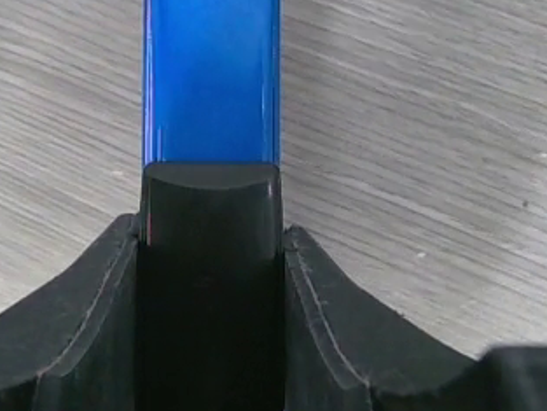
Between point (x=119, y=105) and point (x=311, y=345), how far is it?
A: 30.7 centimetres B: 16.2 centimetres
B
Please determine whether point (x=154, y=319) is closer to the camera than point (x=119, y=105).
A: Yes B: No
A
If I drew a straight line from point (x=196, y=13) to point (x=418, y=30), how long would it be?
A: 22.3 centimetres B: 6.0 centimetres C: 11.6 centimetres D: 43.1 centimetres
C
